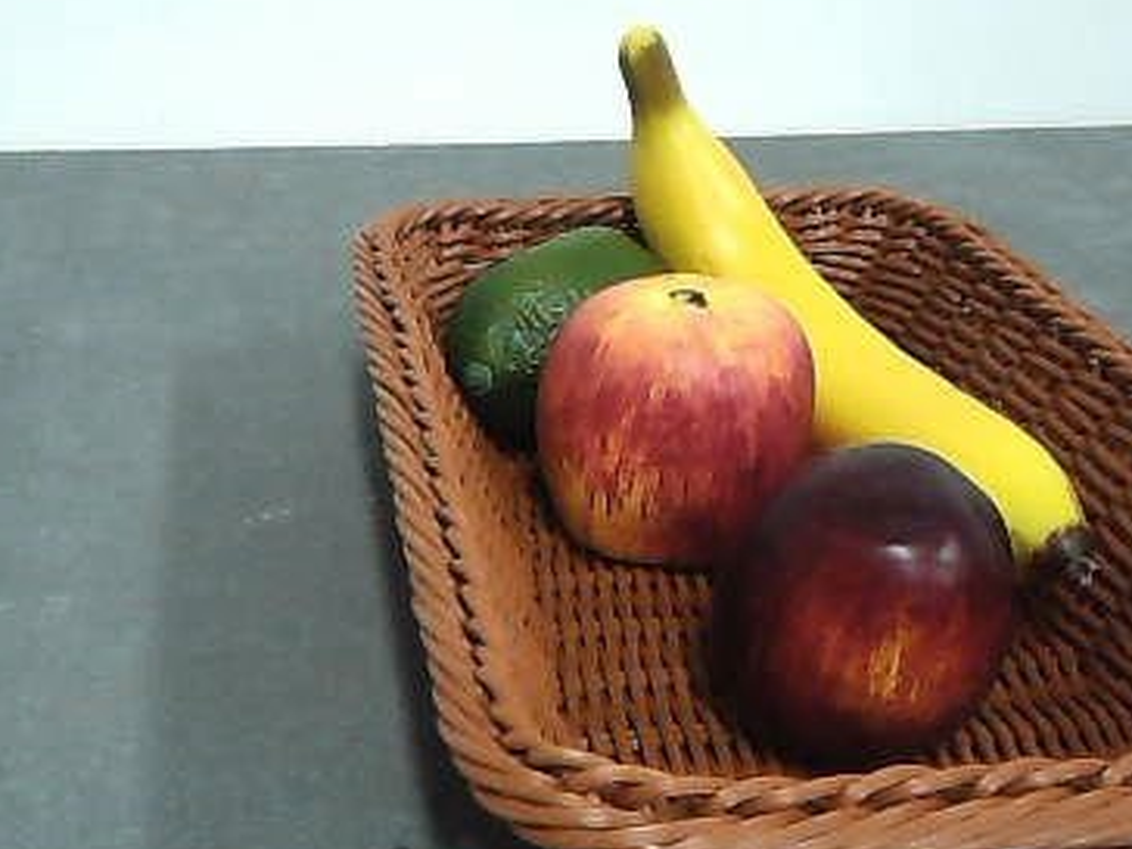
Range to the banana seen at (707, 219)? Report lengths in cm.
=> ~41.4 cm
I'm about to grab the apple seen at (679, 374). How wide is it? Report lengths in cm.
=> ~6.7 cm
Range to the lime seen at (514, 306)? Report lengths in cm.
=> ~39.9 cm
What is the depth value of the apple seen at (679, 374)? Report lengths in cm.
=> ~33.2 cm
